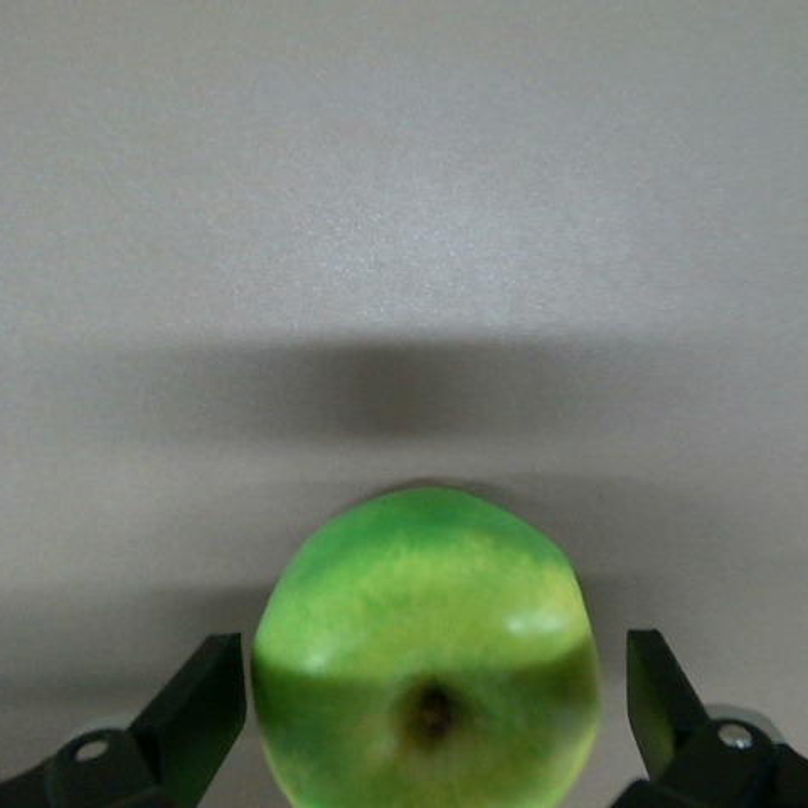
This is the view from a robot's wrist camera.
Depth reading at the bright green apple at [426, 664]?
About 133 mm
